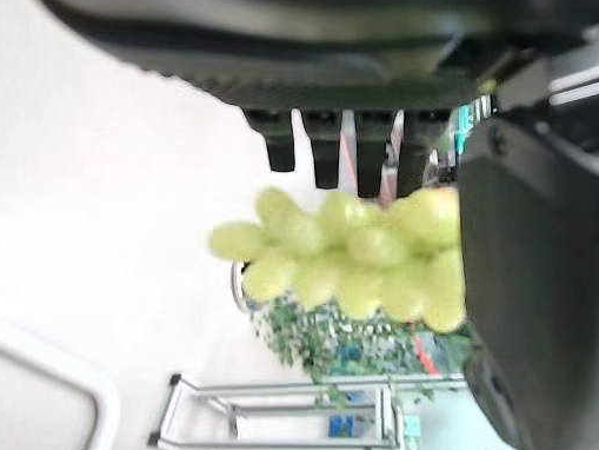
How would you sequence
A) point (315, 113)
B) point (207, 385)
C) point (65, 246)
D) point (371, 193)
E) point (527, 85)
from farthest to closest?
point (207, 385)
point (65, 246)
point (371, 193)
point (315, 113)
point (527, 85)

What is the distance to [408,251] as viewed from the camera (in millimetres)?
151

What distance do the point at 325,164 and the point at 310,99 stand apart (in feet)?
0.21

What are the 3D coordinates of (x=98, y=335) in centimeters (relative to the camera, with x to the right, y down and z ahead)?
(-48.2, 26.7, 95.2)

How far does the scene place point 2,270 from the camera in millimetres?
784

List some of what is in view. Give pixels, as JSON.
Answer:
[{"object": "grapes", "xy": [351, 270]}]

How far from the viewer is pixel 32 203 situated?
0.85m

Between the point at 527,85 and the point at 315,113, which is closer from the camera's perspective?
the point at 527,85

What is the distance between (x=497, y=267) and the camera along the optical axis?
68 mm

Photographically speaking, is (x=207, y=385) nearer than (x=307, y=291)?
No

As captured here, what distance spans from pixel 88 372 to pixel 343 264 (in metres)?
0.92

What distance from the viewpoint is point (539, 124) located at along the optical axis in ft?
0.17

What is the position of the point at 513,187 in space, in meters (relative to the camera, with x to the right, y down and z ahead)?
(0.036, -0.006, 0.058)

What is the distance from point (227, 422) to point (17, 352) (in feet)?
2.57

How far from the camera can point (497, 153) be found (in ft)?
0.19

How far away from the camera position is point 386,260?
152 mm

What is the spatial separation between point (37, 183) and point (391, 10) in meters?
0.99

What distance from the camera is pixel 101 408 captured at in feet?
2.95
